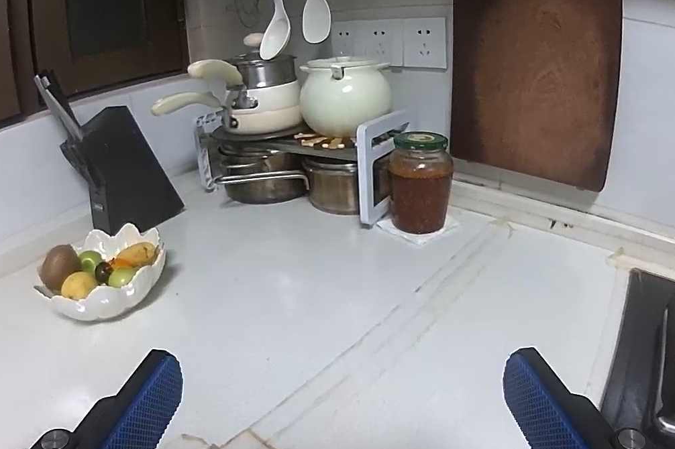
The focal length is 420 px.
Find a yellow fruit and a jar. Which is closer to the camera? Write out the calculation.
Yellow fruit: at (80, 285), depth ≈ 44.4 cm
Jar: at (423, 170), depth ≈ 58.8 cm
Compare the depths: 44.4 < 58.8
Answer: yellow fruit
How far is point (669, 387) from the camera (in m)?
0.27
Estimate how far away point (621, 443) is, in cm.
6.2
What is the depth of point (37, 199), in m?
0.61
